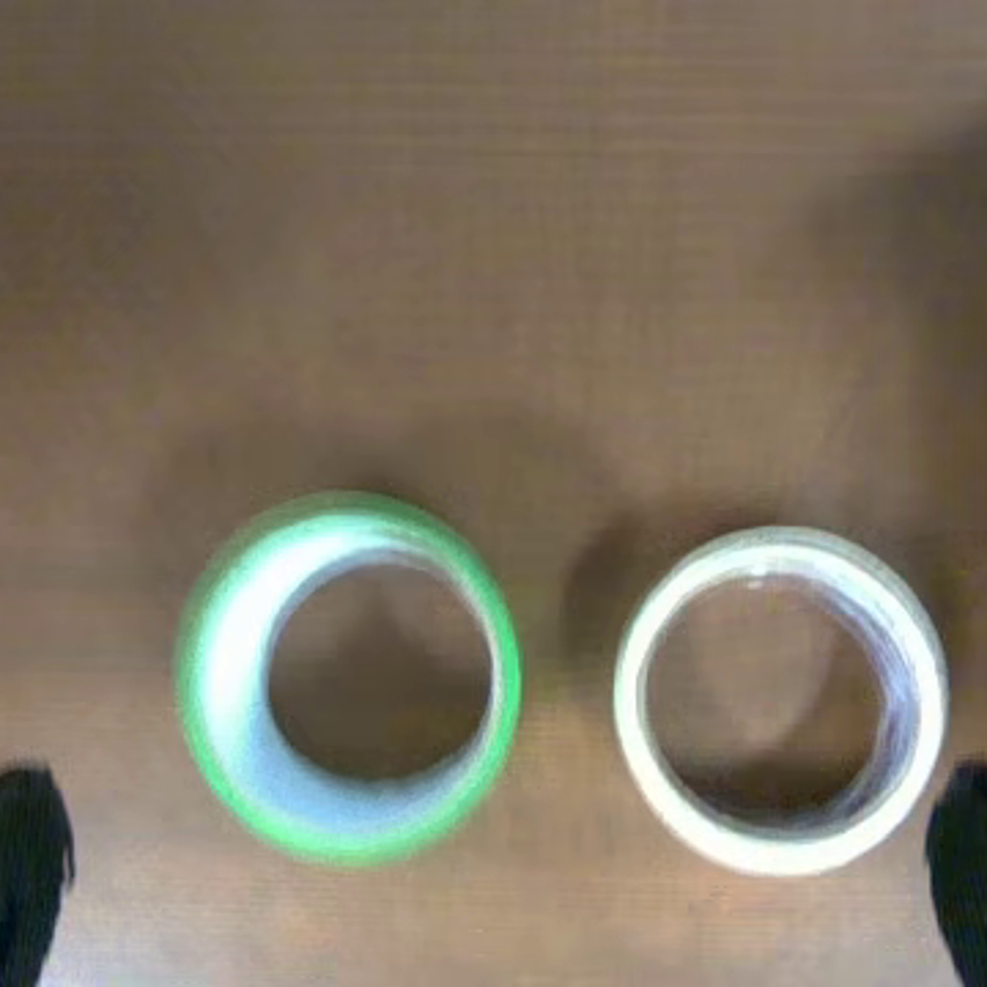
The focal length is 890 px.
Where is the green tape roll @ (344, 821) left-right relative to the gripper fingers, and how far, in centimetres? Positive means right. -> -4.6
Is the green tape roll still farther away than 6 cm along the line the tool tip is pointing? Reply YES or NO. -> YES
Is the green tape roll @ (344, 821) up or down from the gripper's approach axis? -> down
